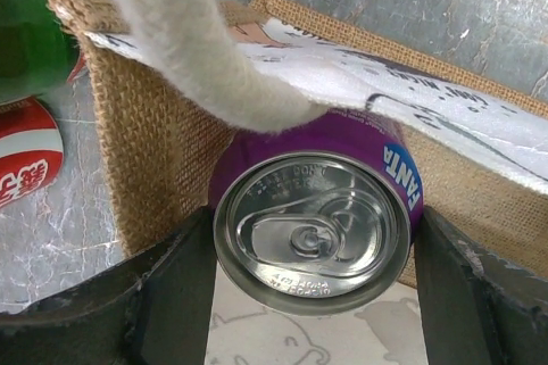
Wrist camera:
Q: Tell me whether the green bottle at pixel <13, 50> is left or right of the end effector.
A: Left
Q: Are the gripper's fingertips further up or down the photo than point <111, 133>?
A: Down
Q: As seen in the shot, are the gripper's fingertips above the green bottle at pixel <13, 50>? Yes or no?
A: No
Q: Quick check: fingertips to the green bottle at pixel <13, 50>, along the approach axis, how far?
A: 0.07 meters
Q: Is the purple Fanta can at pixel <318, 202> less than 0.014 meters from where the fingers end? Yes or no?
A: No
